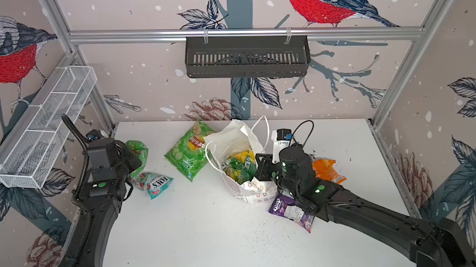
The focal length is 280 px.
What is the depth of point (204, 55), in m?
0.951
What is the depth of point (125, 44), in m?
0.995
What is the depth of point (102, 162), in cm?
61.8
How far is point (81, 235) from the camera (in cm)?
47.7
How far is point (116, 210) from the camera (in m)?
0.574
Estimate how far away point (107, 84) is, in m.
1.114
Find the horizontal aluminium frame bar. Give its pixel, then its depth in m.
(203, 33), 0.914 m
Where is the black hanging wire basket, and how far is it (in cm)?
(205, 58), 94.8 cm
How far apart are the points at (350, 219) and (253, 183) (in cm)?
30.9
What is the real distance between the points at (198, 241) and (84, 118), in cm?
64.9
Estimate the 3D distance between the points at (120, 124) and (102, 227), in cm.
80.5
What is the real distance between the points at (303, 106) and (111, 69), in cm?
79.6
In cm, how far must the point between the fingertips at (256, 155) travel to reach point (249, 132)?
7.3
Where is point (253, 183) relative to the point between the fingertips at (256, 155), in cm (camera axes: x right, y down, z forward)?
-0.9, 7.8, -2.4
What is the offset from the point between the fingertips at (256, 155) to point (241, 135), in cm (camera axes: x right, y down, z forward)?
-4.0, -6.2, 4.3
